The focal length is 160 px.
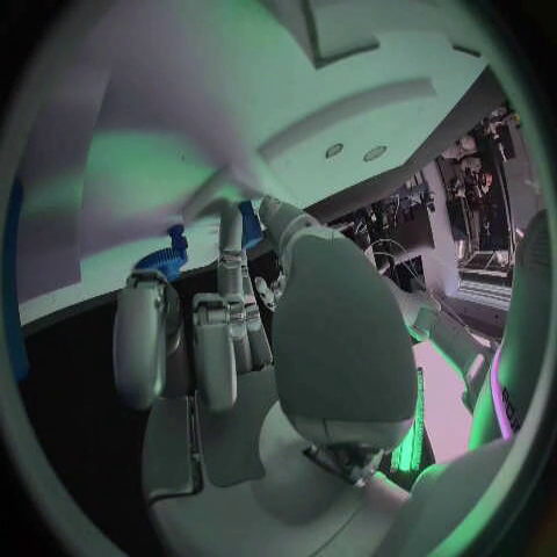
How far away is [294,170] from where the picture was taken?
0.310 feet

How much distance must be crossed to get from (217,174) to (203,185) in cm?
1.1

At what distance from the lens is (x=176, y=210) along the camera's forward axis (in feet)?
0.299

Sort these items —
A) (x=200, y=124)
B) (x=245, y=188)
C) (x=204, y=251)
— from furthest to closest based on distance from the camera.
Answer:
(x=204, y=251)
(x=245, y=188)
(x=200, y=124)

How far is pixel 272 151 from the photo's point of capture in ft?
0.244

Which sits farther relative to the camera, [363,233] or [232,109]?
[363,233]

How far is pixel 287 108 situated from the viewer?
55 millimetres

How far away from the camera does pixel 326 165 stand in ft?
0.338

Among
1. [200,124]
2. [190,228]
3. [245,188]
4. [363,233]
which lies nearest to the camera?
[200,124]

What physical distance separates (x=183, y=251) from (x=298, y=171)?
10.2 centimetres

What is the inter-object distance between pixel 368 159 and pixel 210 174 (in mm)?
129

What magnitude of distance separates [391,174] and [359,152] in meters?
0.194

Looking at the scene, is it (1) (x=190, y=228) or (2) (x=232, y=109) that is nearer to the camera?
(2) (x=232, y=109)

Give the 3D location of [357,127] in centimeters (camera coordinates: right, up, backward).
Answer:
(4.7, 7.0, -6.5)

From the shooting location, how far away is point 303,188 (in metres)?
0.133

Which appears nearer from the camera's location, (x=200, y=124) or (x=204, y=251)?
(x=200, y=124)

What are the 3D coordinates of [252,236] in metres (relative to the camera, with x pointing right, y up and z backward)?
(-0.016, 0.024, -0.108)

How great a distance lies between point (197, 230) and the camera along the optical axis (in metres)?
0.139

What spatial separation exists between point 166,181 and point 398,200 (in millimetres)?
1432

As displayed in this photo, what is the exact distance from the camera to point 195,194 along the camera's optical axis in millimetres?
86

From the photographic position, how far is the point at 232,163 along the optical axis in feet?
0.252

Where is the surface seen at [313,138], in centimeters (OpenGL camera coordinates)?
(2.1, 6.0, -6.9)

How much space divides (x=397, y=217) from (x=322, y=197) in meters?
1.315
